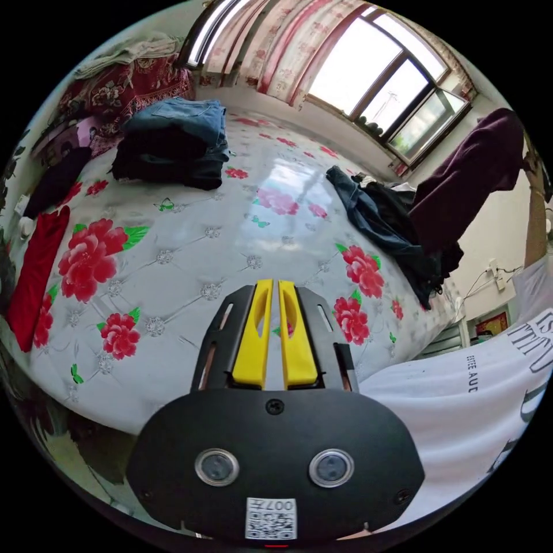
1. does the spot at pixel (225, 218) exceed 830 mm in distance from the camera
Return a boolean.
false
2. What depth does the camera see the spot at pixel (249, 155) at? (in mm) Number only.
556
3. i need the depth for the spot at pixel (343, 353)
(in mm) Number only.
70
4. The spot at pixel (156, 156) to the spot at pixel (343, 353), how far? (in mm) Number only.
568
